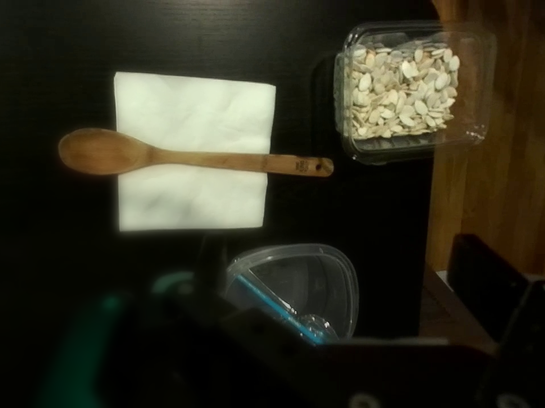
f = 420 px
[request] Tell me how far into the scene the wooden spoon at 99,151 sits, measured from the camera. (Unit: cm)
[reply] The distance between the lens and the wooden spoon at 99,151 is 41.5 cm.
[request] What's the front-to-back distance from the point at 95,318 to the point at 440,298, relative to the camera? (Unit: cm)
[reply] Along the viewing axis, the point at 440,298 lies beyond the point at 95,318 by 120.8 cm.
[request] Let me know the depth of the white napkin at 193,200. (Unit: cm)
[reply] The camera sees the white napkin at 193,200 at a depth of 46.4 cm.
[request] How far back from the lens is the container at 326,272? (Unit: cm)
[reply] The distance from the camera to the container at 326,272 comes out to 48.3 cm.
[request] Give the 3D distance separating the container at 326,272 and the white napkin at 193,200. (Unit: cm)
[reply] Measured in 3D, the distance from the container at 326,272 to the white napkin at 193,200 is 17.4 cm.
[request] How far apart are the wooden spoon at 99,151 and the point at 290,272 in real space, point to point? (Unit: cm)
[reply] Going straight from the wooden spoon at 99,151 to the point at 290,272 covers 26.1 cm.
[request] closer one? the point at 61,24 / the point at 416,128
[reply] Between the point at 61,24 and the point at 416,128, the lens is nearest to the point at 61,24.
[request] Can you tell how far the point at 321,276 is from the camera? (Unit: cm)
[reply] Seen from the camera, the point at 321,276 lies at a depth of 49.8 cm.
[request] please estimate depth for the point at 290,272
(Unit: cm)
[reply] The point at 290,272 appears at a camera distance of 51.6 cm.
